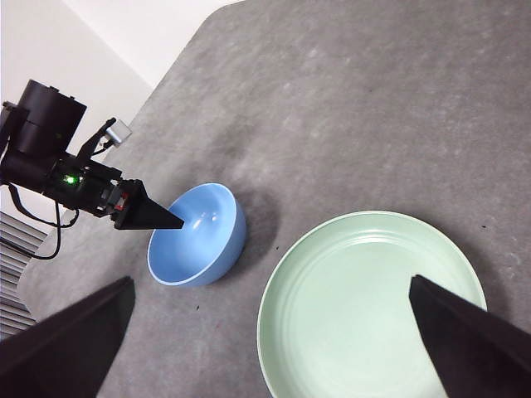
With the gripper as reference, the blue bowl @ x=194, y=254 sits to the left.
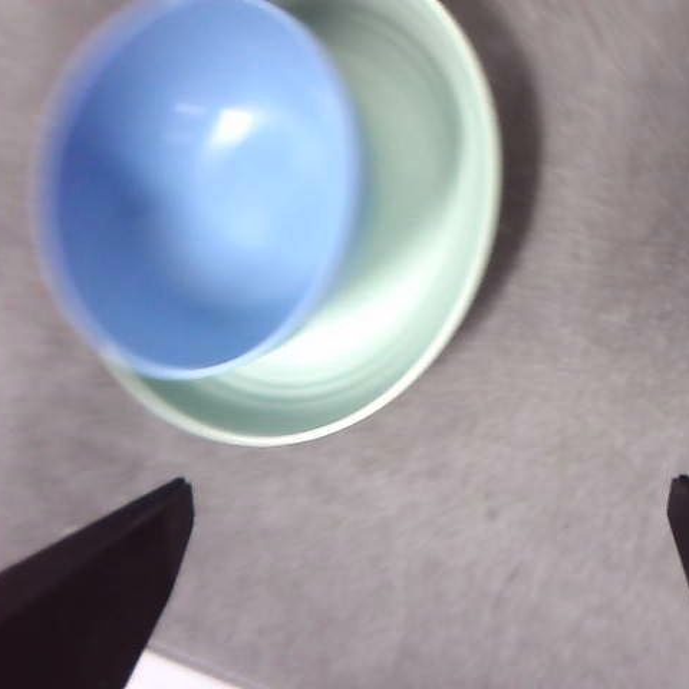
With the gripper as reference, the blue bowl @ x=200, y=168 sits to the left.
